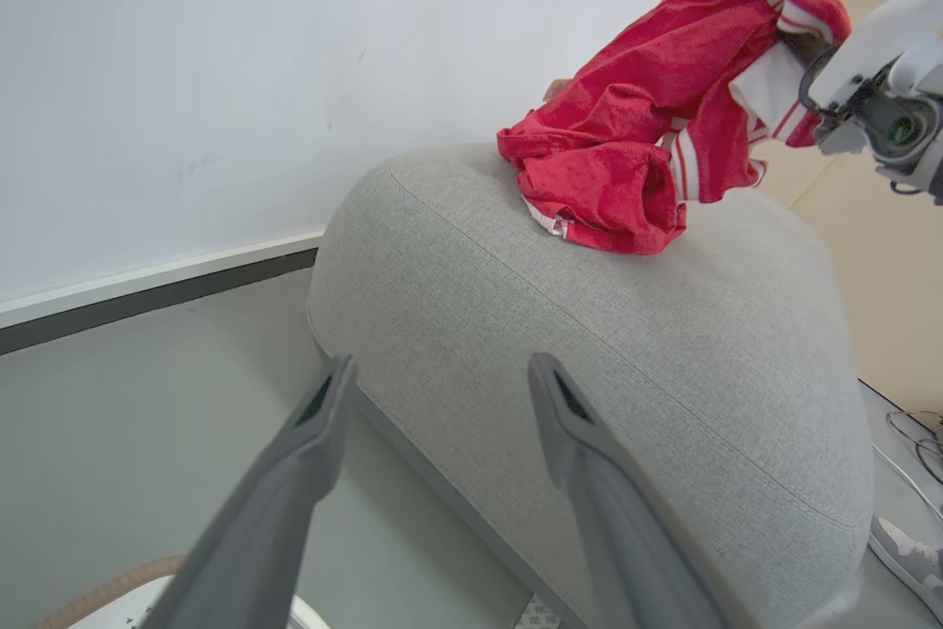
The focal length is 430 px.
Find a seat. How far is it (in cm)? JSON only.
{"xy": [615, 375], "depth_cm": 32.2}
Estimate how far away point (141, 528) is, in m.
0.41
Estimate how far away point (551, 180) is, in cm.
37.6
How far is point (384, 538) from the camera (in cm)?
48.7
